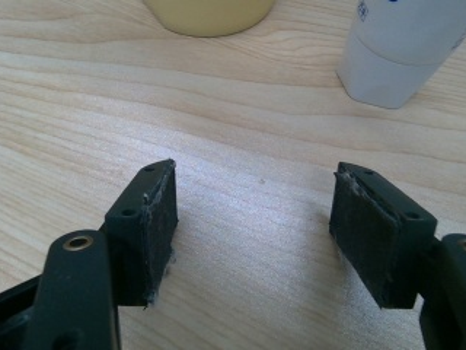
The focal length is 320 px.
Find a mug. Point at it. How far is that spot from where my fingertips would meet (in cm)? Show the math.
Where the fingertips would meet: pixel (254, 193), depth ≈ 11.2 cm
Mug: pixel (210, 16), depth ≈ 14.3 cm
Forward = object depth − fingertip depth = 14.3 − 11.2 = 3.1 cm
Right of the fingertips ≈ -1.7 cm
Down from the fingertips ≈ -7.8 cm
Total distance = √(forward² + right² + down²) = √(3.1² + (-1.7)² + (-7.8)²) = 8.6 cm
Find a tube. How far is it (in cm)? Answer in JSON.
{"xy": [408, 45], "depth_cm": 10.5}
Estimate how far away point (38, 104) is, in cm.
13.3
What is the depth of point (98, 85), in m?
0.139
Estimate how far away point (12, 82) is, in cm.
14.0
